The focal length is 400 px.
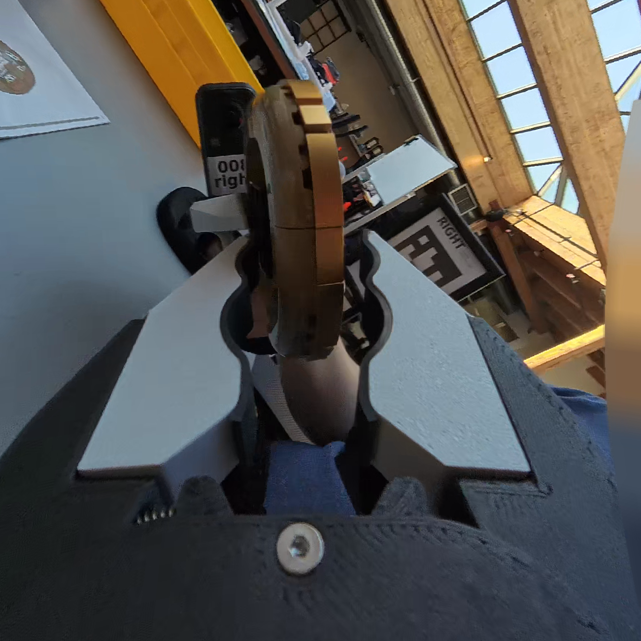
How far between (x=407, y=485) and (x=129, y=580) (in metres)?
0.039

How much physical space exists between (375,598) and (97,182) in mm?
361

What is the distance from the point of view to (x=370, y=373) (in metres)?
0.082

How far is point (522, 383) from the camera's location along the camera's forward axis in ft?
0.261

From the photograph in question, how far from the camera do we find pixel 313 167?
0.104 metres

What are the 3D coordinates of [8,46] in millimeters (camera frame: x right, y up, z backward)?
(-247, 217, -282)

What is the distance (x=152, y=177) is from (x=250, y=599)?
1.408 feet

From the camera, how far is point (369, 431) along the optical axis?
0.077 meters

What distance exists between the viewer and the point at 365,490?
30.7 centimetres

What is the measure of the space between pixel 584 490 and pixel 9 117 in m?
0.362

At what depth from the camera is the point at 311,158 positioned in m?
0.104

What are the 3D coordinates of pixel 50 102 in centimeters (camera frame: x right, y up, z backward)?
(-22.2, 18.0, -29.9)

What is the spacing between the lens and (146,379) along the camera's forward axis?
80 mm

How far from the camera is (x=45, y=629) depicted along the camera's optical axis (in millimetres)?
48

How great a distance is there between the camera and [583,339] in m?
5.112

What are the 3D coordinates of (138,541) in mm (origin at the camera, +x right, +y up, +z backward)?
(-24, -28, -55)
